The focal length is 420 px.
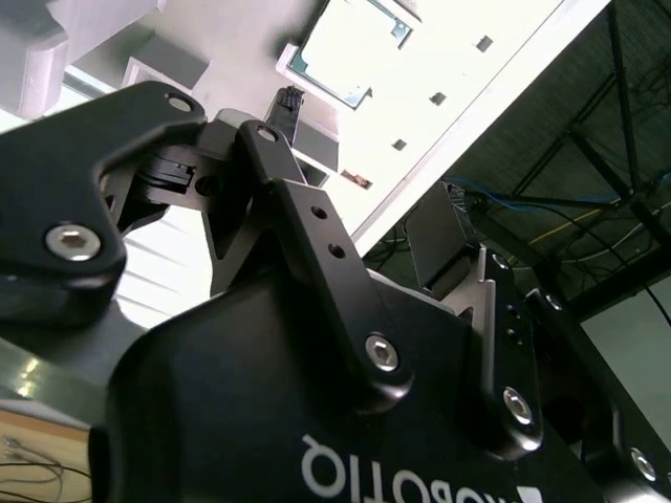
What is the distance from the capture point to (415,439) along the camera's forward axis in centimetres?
7.0

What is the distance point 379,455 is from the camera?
6.5 centimetres

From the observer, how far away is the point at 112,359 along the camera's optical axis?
6.2 centimetres

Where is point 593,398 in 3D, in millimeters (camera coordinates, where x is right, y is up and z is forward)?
(66, -38, 104)

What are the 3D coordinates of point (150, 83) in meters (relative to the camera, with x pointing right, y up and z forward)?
(-0.045, 0.041, 0.101)

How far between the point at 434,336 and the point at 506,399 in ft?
0.07

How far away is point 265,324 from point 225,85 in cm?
22.5

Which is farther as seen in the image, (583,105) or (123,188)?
(583,105)

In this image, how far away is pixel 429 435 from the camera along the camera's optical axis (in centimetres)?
7.2

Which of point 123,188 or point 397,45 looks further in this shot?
point 397,45

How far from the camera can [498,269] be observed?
12.2 cm

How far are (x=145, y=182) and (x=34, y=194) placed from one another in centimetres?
4.4

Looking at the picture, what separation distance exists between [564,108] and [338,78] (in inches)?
41.59

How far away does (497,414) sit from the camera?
2.92 inches

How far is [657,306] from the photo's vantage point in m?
1.05

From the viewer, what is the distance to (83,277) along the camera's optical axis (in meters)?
0.06

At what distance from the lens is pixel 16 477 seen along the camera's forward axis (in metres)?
1.03

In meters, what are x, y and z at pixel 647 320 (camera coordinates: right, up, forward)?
(0.835, -0.186, 1.092)

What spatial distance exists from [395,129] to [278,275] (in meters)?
0.22

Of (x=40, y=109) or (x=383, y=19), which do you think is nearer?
(x=40, y=109)

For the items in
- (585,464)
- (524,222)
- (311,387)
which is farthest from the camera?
(524,222)

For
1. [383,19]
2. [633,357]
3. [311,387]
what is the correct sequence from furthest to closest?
[633,357] > [383,19] > [311,387]

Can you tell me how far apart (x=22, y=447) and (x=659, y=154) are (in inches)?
71.09
